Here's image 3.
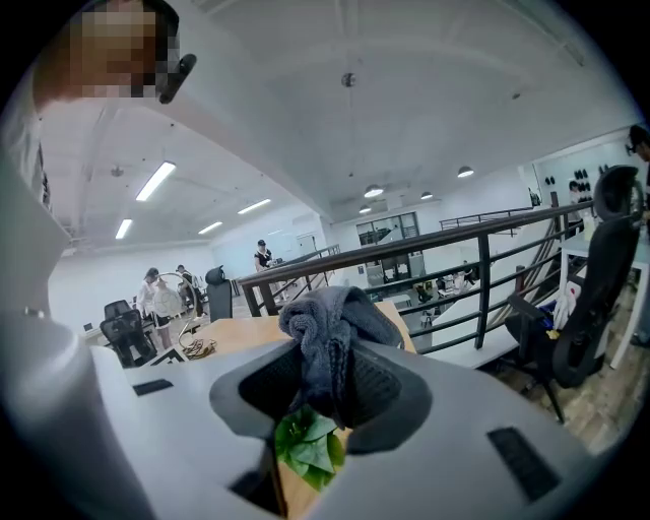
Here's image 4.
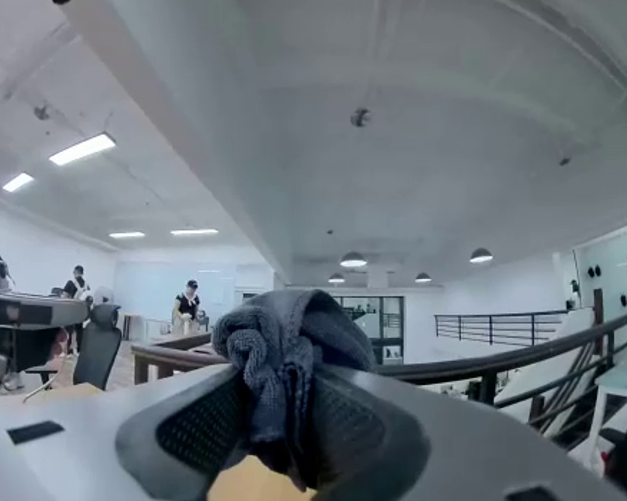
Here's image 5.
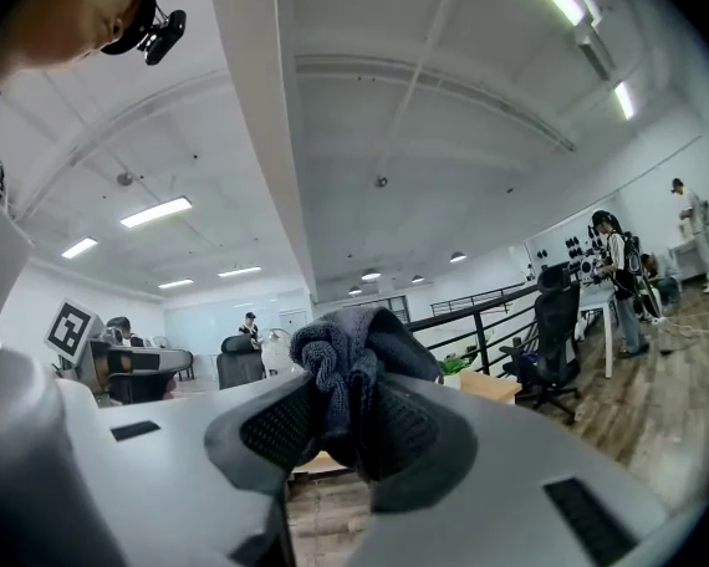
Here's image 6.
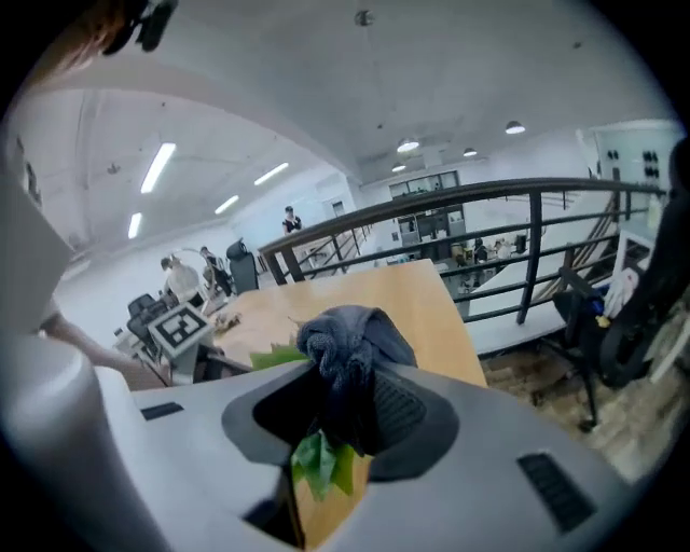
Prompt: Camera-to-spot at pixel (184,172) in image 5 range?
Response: about 6.4 ft

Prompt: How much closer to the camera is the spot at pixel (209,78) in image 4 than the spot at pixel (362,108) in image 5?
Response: 2.3 ft

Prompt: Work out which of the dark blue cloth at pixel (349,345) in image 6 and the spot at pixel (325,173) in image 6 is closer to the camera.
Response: the dark blue cloth at pixel (349,345) in image 6

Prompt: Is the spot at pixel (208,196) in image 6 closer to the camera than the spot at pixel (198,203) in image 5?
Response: no

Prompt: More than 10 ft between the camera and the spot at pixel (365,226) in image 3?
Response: yes

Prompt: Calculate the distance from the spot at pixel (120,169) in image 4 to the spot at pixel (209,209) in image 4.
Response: about 7.1 ft

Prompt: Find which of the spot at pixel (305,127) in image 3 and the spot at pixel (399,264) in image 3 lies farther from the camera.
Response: the spot at pixel (399,264) in image 3

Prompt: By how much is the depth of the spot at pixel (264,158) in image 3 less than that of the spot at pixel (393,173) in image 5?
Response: 5.7 ft

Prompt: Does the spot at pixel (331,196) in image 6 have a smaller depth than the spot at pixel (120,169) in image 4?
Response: no

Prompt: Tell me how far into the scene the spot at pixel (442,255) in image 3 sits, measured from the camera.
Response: about 21.7 ft

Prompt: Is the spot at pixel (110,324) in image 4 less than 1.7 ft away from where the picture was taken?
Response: no

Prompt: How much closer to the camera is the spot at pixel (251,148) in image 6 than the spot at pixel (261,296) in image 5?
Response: 7.8 ft

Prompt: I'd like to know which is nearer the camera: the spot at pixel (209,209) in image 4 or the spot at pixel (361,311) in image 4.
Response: the spot at pixel (209,209) in image 4

